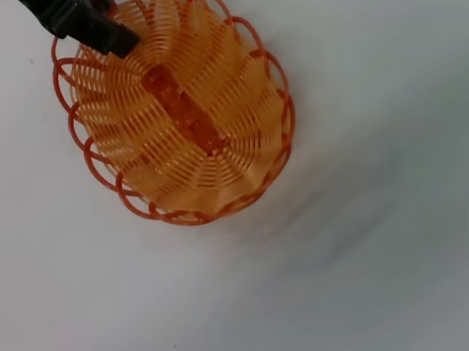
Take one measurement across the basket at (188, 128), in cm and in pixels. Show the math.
Real size ≈ 11.9 cm
Edge pixels: (79, 146), (268, 52)
Size in the image = √((268 − 79)² + (146 − 52)²) = 211 px
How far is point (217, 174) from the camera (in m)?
0.335
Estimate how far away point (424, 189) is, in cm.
33.7
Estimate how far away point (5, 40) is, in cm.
40.7
